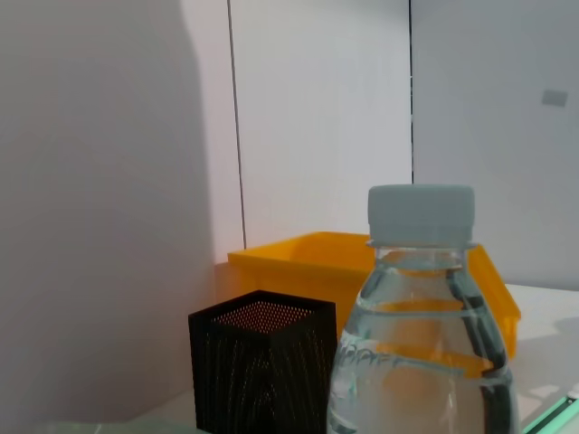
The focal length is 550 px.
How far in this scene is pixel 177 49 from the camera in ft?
1.560

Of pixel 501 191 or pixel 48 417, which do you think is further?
pixel 501 191

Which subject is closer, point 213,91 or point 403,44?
point 213,91

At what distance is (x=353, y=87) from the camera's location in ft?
2.299

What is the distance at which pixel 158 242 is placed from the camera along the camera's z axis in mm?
466

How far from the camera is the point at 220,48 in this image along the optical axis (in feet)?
1.691

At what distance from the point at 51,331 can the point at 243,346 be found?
0.154m

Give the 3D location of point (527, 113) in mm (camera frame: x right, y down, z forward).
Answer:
(331, -143, 752)

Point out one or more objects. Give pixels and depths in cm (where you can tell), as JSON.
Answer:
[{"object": "bottle", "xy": [421, 344]}, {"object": "pen holder", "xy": [263, 371], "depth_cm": 32.6}]

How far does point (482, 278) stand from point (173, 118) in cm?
30.2

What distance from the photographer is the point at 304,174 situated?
2.054 ft

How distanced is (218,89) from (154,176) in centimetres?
11.2

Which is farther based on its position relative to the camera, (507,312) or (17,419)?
(507,312)

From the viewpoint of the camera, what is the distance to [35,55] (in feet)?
1.246

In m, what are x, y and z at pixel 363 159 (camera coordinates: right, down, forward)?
(0.106, -0.079, 0.727)

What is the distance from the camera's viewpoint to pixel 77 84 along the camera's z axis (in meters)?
0.404

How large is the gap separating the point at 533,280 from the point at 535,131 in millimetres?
208

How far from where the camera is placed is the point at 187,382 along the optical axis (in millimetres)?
501
